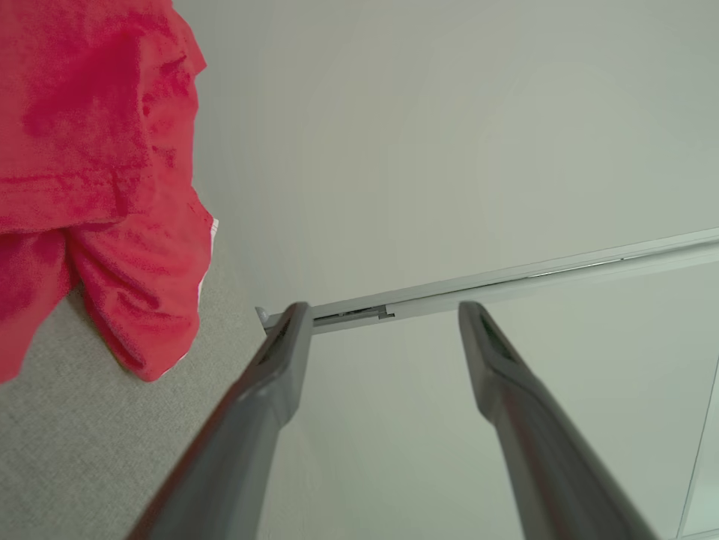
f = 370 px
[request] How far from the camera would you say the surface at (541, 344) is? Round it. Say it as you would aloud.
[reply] seventy-eight centimetres
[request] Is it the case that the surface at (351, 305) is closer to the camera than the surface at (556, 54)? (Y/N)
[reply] N
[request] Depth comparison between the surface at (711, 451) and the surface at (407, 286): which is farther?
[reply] the surface at (711, 451)
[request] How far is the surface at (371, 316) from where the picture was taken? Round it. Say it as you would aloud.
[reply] seventy-eight centimetres
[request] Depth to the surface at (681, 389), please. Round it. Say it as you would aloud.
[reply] eighty centimetres
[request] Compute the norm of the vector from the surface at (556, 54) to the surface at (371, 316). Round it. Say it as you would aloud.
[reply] fifty-seven centimetres
